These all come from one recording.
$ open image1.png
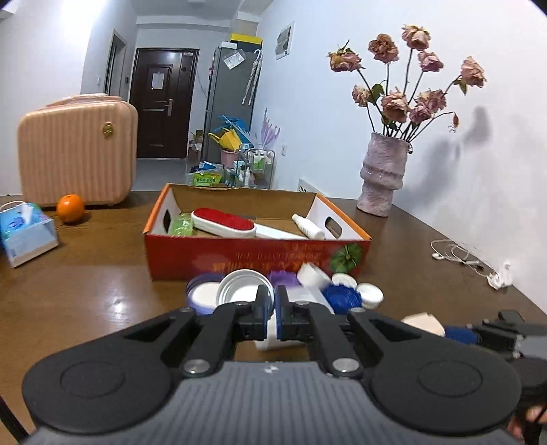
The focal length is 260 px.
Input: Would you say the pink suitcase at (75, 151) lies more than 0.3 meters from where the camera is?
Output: Yes.
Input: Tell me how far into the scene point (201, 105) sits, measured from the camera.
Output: 4.102 meters.
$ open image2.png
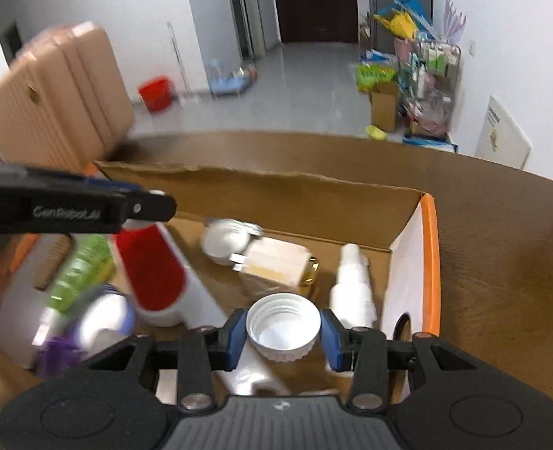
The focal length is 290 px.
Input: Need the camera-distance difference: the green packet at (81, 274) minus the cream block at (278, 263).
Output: 0.035 meters.
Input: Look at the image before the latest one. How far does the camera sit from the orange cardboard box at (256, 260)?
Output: 0.334 meters.
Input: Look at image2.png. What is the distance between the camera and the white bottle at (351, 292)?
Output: 0.185 meters.
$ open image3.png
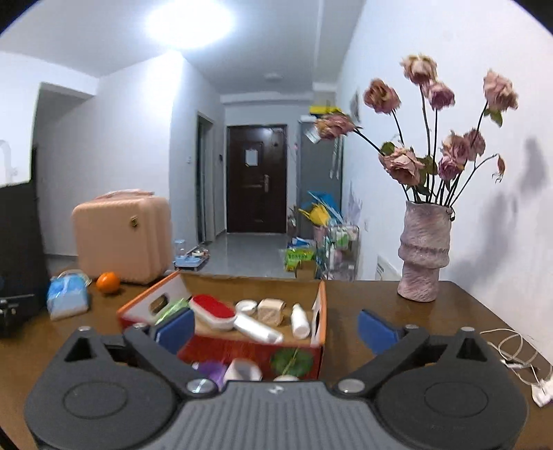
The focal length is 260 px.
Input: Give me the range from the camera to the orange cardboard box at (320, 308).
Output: 0.420 meters.
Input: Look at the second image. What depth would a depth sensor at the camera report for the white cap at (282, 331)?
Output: 0.135 meters.
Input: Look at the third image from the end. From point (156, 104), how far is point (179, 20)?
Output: 1.623 meters.
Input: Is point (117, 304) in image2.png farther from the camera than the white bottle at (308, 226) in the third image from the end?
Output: No.
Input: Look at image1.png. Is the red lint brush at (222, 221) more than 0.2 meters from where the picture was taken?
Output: Yes.
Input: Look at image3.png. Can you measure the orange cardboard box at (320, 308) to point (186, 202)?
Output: 3.144 meters.
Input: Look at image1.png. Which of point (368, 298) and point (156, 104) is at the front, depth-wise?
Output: Point (368, 298).
